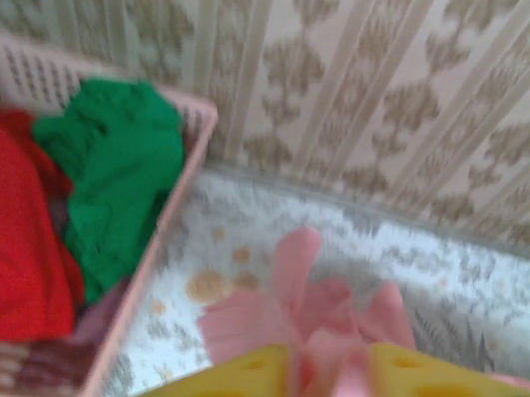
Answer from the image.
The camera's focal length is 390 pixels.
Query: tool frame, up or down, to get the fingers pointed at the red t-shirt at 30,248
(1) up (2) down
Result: (2)
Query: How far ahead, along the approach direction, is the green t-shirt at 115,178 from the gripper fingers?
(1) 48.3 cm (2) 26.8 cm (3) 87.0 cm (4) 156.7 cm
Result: (2)
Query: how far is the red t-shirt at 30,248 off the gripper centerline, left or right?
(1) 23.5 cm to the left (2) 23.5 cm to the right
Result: (1)
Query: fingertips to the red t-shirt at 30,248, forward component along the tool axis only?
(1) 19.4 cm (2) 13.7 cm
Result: (1)
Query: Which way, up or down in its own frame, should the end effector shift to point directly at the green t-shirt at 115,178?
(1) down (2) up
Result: (1)
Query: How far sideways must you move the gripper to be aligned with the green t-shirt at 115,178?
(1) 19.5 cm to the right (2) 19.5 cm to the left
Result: (2)
